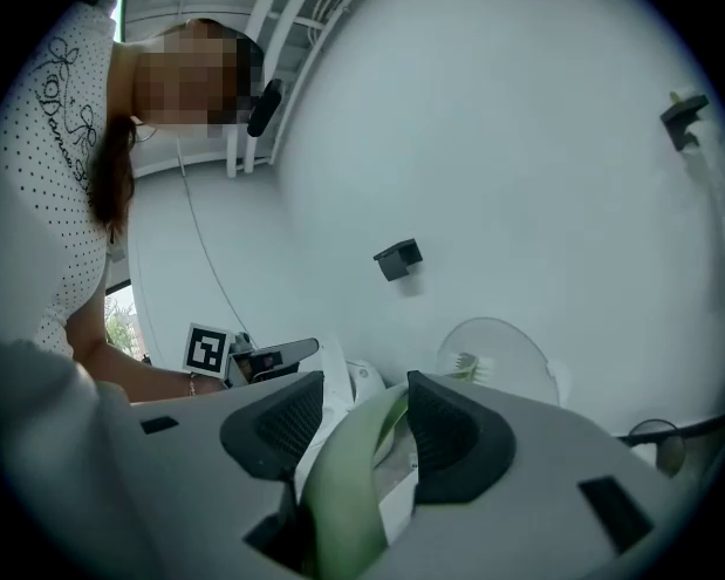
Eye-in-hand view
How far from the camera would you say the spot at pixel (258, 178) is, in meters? Approx. 1.485 m.
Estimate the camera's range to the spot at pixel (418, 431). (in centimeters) Approx. 8.8 cm.
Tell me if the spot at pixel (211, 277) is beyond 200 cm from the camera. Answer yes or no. No.
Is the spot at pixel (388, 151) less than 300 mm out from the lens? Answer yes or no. No.
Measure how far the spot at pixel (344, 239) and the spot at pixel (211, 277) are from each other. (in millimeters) Approx. 1135 mm.
